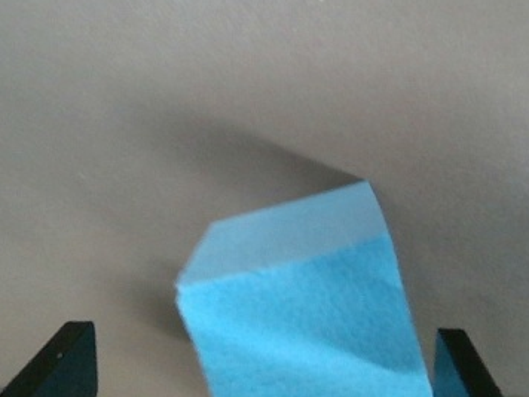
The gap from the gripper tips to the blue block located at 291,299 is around 3 cm.
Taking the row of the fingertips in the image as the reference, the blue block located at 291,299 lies above it.
